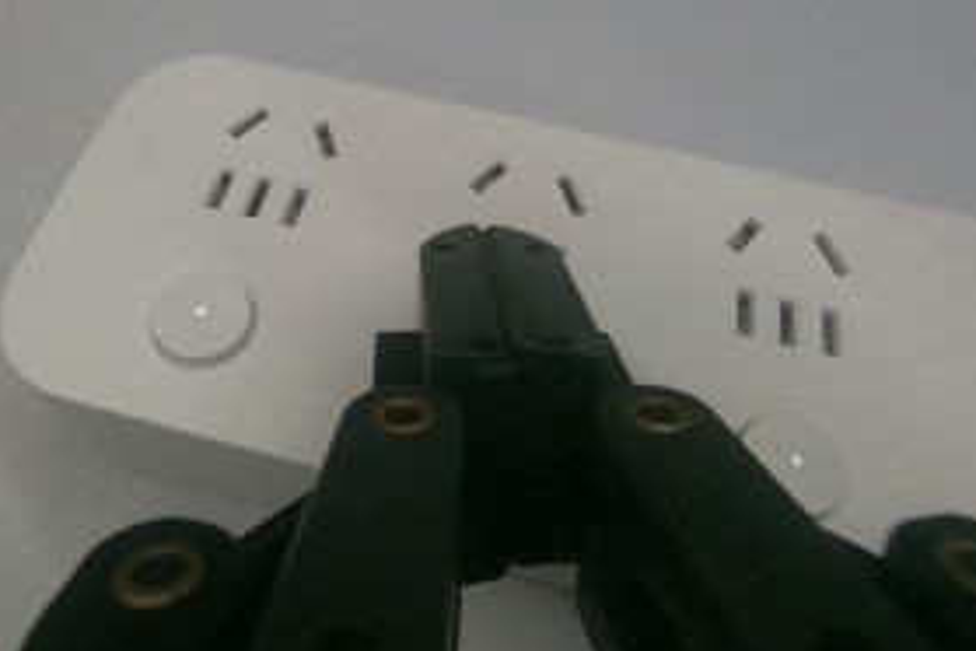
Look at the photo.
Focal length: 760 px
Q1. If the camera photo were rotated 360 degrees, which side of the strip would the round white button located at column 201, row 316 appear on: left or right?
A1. Left.

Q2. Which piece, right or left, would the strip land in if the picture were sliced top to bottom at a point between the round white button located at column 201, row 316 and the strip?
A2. Right.

